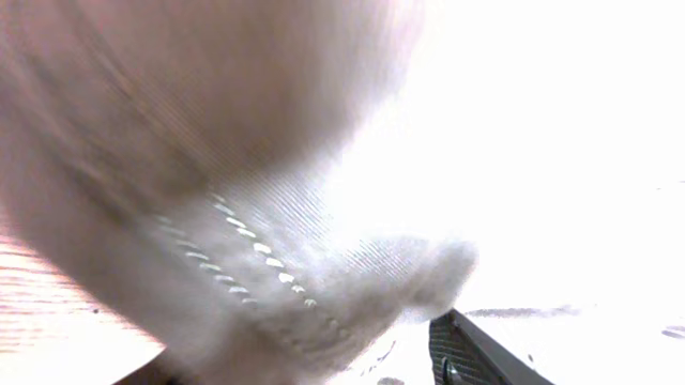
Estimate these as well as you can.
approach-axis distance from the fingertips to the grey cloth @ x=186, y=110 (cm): 2.7
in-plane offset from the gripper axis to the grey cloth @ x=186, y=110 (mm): 43 left; 50 up
